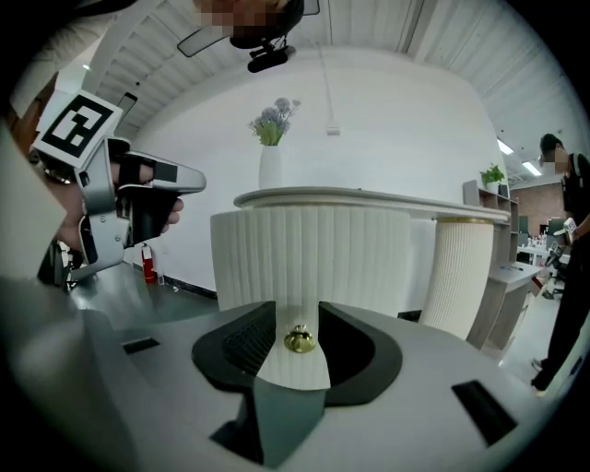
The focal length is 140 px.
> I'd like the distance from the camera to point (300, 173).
861 mm
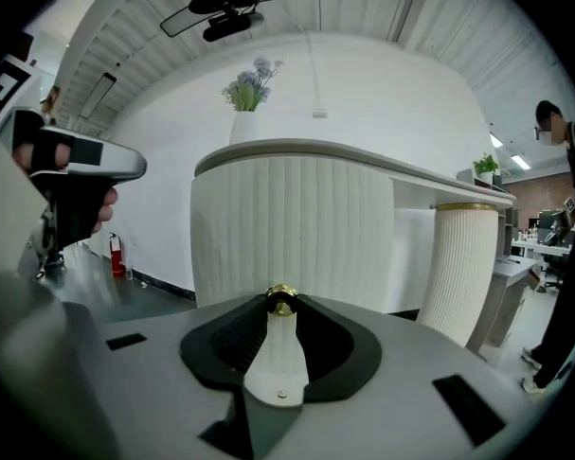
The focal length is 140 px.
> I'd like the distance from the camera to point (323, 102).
716 mm
